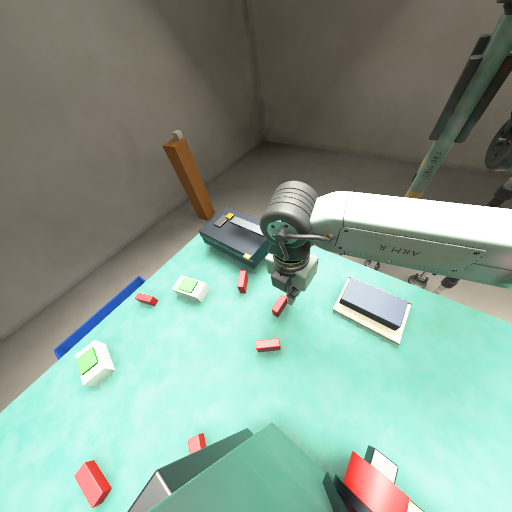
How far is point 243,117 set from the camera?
2.480 m

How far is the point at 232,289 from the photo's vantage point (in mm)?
580

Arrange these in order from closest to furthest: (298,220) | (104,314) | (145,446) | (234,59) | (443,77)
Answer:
(298,220), (145,446), (104,314), (443,77), (234,59)

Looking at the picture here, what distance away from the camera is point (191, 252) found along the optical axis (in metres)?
0.700

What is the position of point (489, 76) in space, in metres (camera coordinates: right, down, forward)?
(0.521, -0.401, 0.431)

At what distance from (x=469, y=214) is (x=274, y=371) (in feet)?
1.386

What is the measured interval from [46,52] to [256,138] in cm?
216.0

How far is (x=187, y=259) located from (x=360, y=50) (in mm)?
2412

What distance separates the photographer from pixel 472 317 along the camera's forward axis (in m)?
0.440

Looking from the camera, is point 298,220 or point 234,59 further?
point 234,59

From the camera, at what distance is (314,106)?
222.8cm

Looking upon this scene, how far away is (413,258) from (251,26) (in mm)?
3068

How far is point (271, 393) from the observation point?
1.347 ft

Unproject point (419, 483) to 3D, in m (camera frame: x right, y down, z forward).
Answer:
(0.262, 0.365, 0.310)

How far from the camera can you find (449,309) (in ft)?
1.501

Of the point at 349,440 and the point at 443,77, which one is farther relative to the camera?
the point at 443,77

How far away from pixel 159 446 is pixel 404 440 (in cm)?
46.0

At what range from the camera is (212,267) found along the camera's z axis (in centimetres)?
64.3

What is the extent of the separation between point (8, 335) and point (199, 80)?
8.890 ft

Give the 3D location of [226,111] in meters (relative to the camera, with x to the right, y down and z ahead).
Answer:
(-0.343, -1.681, 2.246)

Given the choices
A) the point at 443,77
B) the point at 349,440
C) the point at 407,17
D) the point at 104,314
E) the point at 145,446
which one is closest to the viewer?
the point at 349,440

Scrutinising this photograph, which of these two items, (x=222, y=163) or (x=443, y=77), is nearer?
(x=443, y=77)

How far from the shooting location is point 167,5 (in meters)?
1.473
